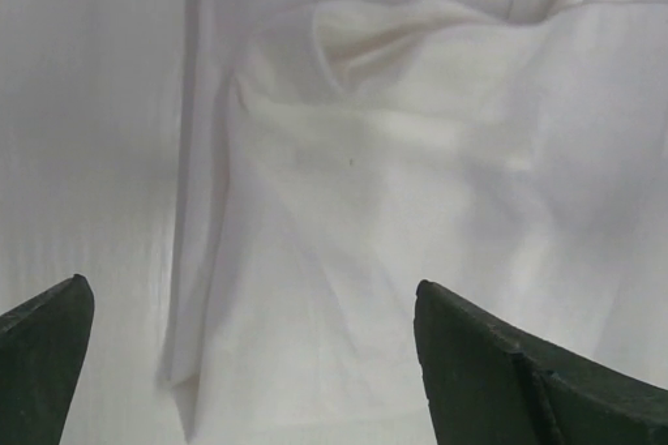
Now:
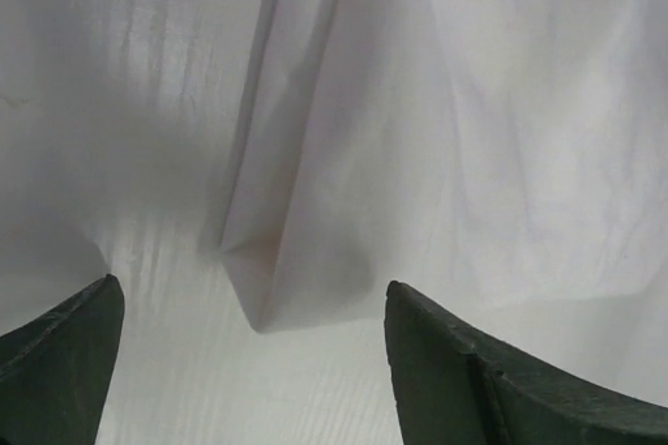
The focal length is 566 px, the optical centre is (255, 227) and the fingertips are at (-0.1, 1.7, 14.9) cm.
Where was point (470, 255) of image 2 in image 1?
[363, 375]
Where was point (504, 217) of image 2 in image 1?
[392, 346]
